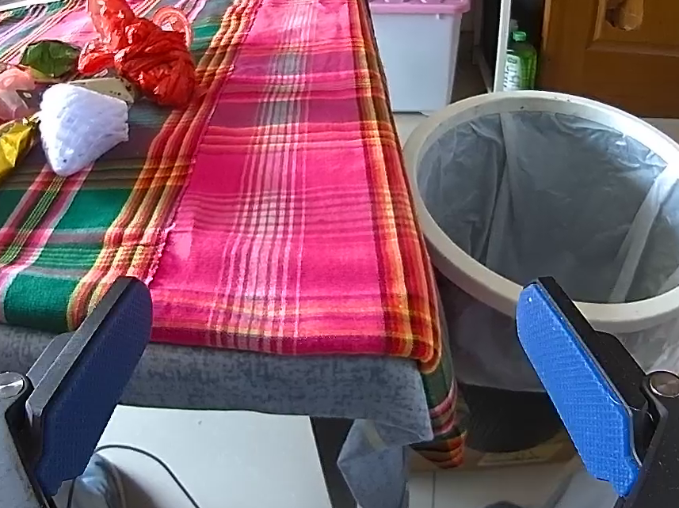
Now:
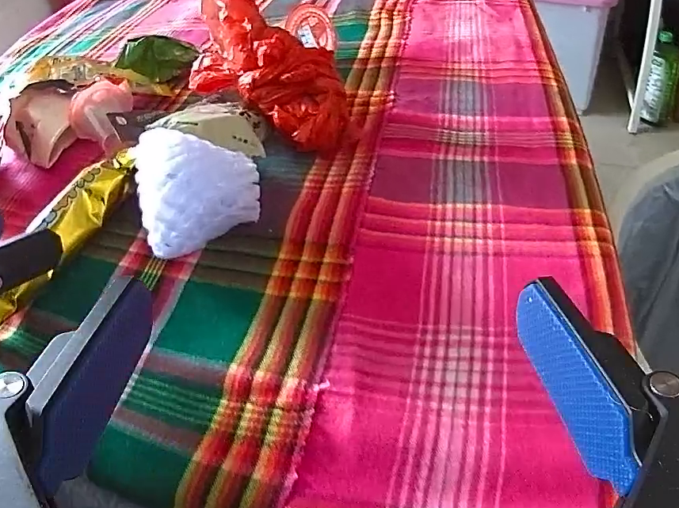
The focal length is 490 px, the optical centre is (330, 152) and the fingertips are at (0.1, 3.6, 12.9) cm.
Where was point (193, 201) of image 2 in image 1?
[82, 124]
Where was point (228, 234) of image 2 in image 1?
[108, 154]
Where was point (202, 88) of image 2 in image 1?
[88, 69]
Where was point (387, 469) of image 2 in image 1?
[215, 272]
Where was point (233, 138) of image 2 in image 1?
[110, 92]
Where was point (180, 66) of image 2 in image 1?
[70, 62]
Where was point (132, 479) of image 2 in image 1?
[36, 303]
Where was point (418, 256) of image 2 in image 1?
[242, 156]
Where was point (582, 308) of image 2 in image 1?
[363, 174]
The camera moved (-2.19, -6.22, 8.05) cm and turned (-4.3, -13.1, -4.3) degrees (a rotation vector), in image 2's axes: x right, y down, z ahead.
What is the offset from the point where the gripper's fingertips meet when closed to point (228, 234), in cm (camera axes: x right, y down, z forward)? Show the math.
In image 1: (108, 154)
Lens distortion: significant, but it mostly cancels in the depth
Without the rotation = (108, 154) rotated by (4.3, 13.1, 4.3) degrees = (234, 107)
Parallax in y = 107 - 234 = -127 px
Pixels from centre = 107 - 152 = -45 px
Depth = (focal length · move down - pixels from centre · move ahead) / parallax = (490 · (-6.22) - (-45) · 8.05) / (-127) = (-3047.8 - (-362.25)) / (-127) = -2685.55 / (-127) = 21.1 cm
Right of the camera = (x - centre x) · depth / focal length = (228 - 330) · 21.1 / 490 = -4.4 cm
Down from the camera = (y - centre y) · depth / focal length = (234 - 152) · 21.1 / 490 = 3.5 cm
From the fingertips = (right, down, depth) - fingertips = (-4.4, 3.5, 21.1) - (0.1, 3.6, 12.9) = (-4.5, -0.1, 8.2) cm
Is that point where the fingertips would close? no
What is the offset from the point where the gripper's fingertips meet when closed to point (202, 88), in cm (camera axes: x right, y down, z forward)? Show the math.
In image 1: (88, 69)
Lens distortion: too large to triangulate
Depth ≈ 27.6 cm
Right of the camera ≈ -7.4 cm
Down from the camera ≈ -3.8 cm
From the fingertips = (right, down, depth) - fingertips = (-7.4, -3.8, 27.6) - (0.1, 3.6, 12.9) = (-7.5, -7.4, 14.7) cm
Is that point where the fingertips would close? no
